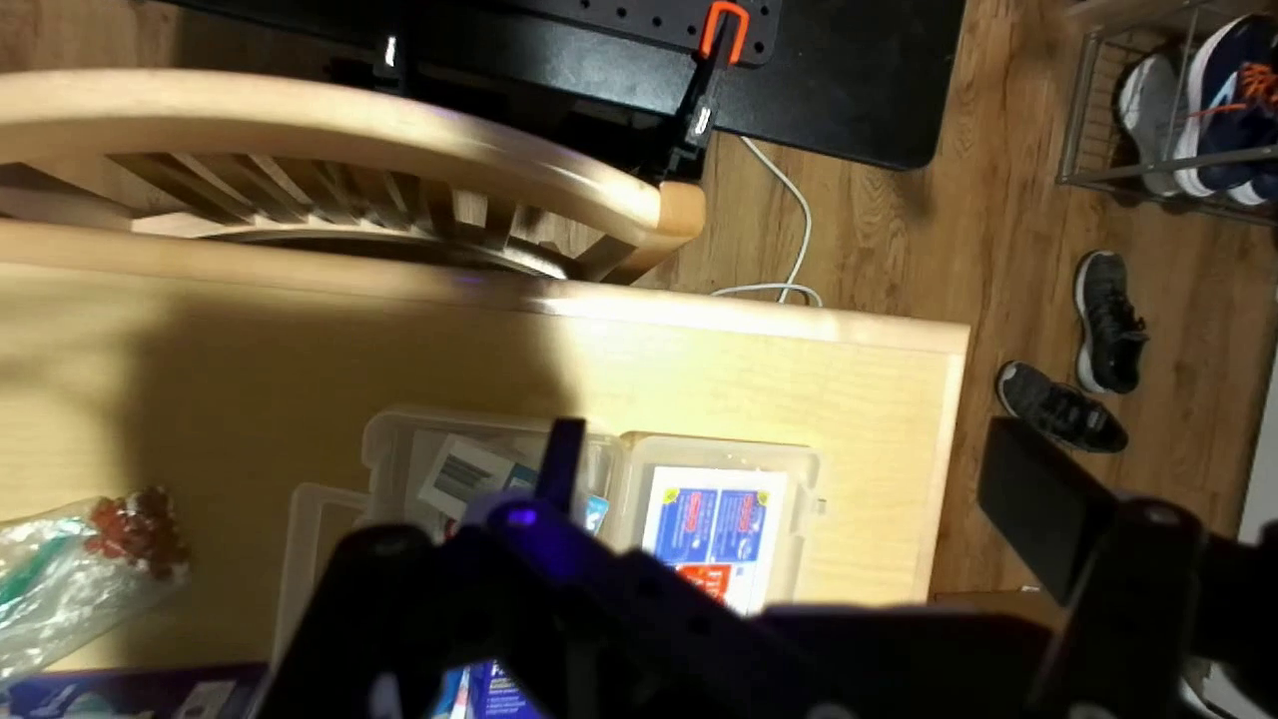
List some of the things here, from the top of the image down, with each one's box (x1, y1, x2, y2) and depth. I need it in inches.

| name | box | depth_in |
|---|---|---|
| black table | [171, 0, 965, 170] | 22.6 |
| metal wire shoe rack | [1057, 0, 1278, 227] | 62.6 |
| blue sneaker | [1174, 14, 1278, 197] | 51.6 |
| gray shoe | [1115, 54, 1187, 197] | 59.8 |
| wooden chair | [0, 69, 705, 284] | 18.0 |
| black shoe | [1074, 251, 1149, 393] | 61.2 |
| black shoe | [995, 361, 1128, 452] | 60.9 |
| clear plastic case | [274, 407, 825, 662] | 20.1 |
| clear plastic bag | [0, 487, 189, 688] | 18.8 |

